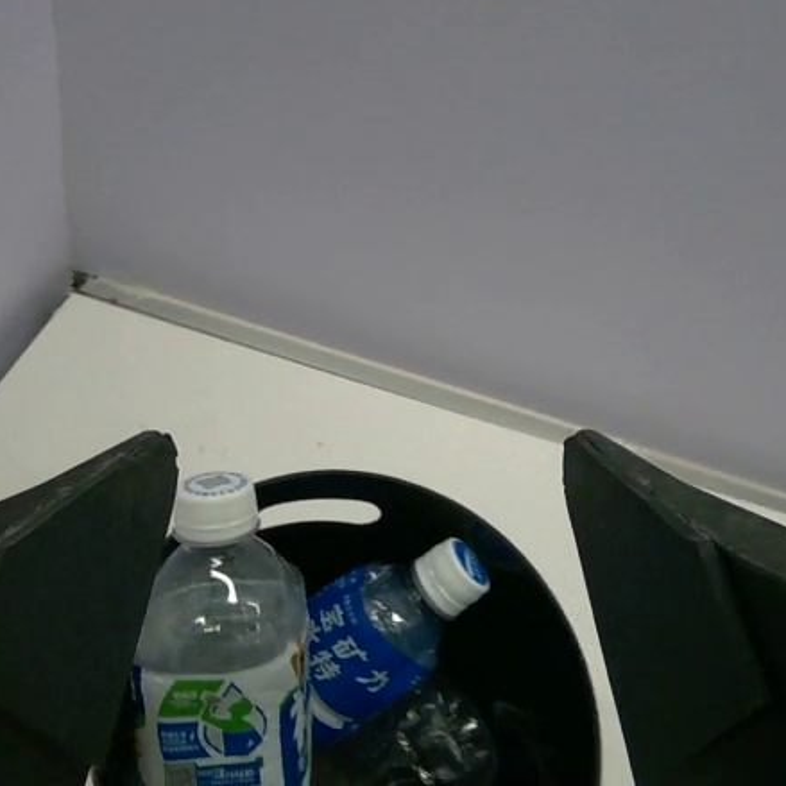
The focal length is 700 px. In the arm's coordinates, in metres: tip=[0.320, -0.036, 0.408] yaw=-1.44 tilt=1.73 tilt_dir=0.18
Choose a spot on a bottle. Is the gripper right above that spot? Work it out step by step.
Bottle: at (219, 661)
Where the gripper would land: (256, 721)
Error right in the image ≈ -0.018 m
Error up in the image ≈ 0.011 m
Image right, in the arm's axes = (cos(yaw), sin(yaw)) = (cos(-1.44), sin(-1.44)) = (0.130, -0.991)
Image up, in the arm's axes = (-sin(yaw), cos(yaw)) = (0.991, 0.130)
Move = error right × image right + error up × image up = -0.018 × (0.130, -0.991) + 0.011 × (0.991, 0.130) = (0.009, 0.019) m
Target = tip + move = (0.320, -0.036) + (0.009, 0.019) = (0.329, -0.017) m
Length of the move = √(0.009² + 0.019²) = 0.021 m
Lined up (within 0.02 m)? 0.021 ≥ 0.02, so no
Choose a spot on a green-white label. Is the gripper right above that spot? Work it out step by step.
Green-white label: at (210, 731)
Where the gripper would land: (256, 721)
Error right in the image ≈ -0.014 m
Error up in the image ≈ -0.002 m
Image right, in the arm's axes = (cos(yaw), sin(yaw)) = (cos(-1.44), sin(-1.44)) = (0.130, -0.991)
Image up, in the arm's axes = (-sin(yaw), cos(yaw)) = (0.991, 0.130)
Move = error right × image right + error up × image up = -0.014 × (0.130, -0.991) + (-0.002) × (0.991, 0.130) = (-0.004, 0.014) m
Target = tip + move = (0.320, -0.036) + (-0.004, 0.014) = (0.316, -0.022) m
Length of the move = √((-0.004)² + 0.014²) = 0.015 m
Lined up (within 0.02 m)? 0.015 < 0.02, so yes
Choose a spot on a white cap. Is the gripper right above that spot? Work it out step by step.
White cap: at (453, 580)
Where the gripper would land: (256, 721)
Error right in the image ≈ 0.080 m
Error up in the image ≈ 0.073 m
Image right, in the arm's axes = (cos(yaw), sin(yaw)) = (cos(-1.44), sin(-1.44)) = (0.130, -0.991)
Image up, in the arm's axes = (-sin(yaw), cos(yaw)) = (0.991, 0.130)
Move = error right × image right + error up × image up = 0.080 × (0.130, -0.991) + 0.073 × (0.991, 0.130) = (0.083, -0.070) m
Target = tip + move = (0.320, -0.036) + (0.083, -0.070) = (0.403, -0.106) m
Length of the move = √(0.083² + (-0.070)²) = 0.109 m
Lined up (within 0.02 m)? 0.109 ≥ 0.02, so no
